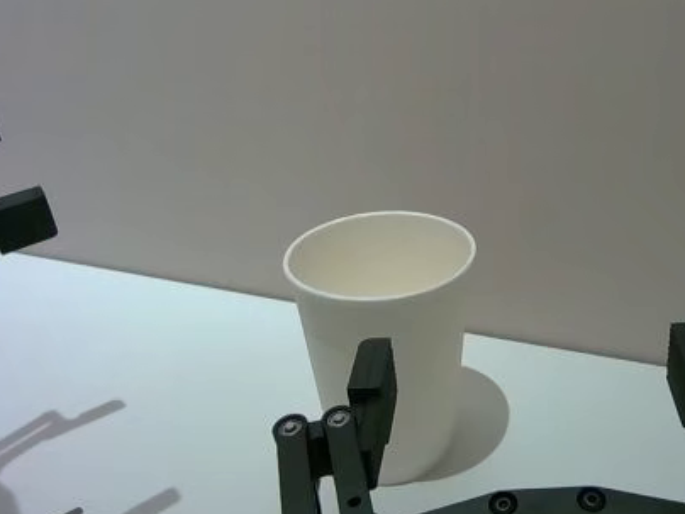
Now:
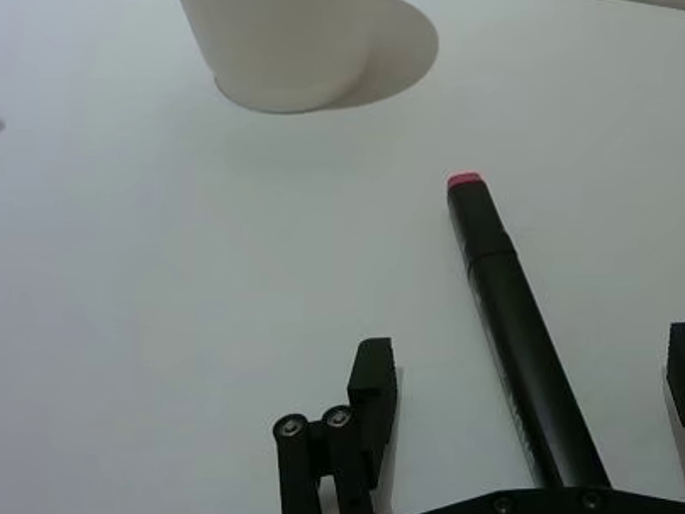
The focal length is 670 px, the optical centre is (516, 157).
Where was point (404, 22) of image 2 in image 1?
[482, 394]
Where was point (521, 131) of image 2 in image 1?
hidden
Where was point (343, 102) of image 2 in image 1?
[432, 474]
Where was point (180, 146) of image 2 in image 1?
out of view
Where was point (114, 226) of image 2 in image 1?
out of view
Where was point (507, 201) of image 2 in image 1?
out of view
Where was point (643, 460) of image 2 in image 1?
out of view
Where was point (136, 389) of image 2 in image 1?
out of view
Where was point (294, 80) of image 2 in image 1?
[396, 459]
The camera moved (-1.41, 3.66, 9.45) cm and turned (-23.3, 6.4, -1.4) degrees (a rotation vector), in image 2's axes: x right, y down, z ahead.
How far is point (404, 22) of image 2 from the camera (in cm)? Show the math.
In image 1: (482, 394)
Lens distortion: small
Corrected for the turn = (482, 394) rotated by (23.3, -6.4, 1.4) degrees = (407, 111)
Disparity in y = 111 - 22 = 89 px
Pixels from centre = 111 - 157 = -46 px
Depth = (focal length * move down - pixels from centre * move ahead) / disparity = (670 * 3.66 - (-46) * 9.45) / 89 = (2452.2 - (-434.7)) / 89 = 2886.9 / 89 = 32.4 cm
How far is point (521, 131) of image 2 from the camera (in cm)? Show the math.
In image 1: hidden, so can't triangulate
Depth ~ 27.0 cm
